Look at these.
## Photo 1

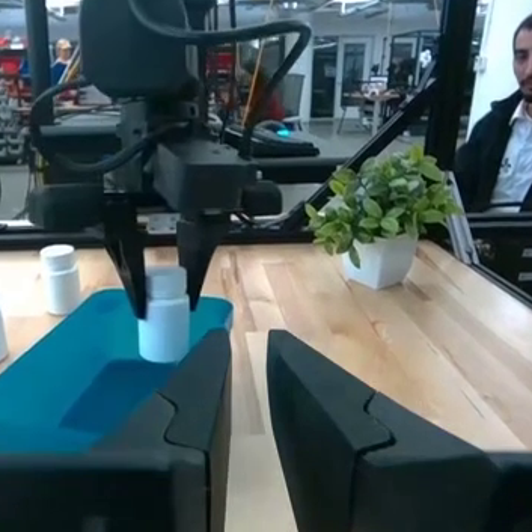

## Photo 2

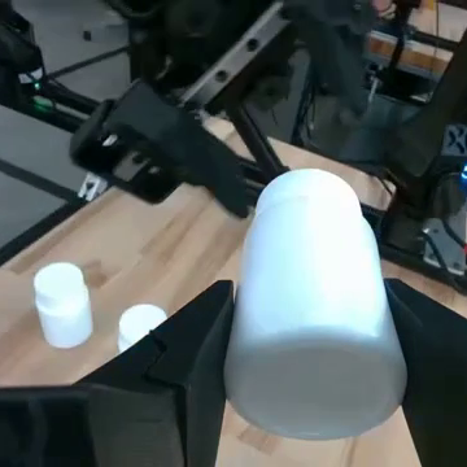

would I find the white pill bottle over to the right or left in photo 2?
right
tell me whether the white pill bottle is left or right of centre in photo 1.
left
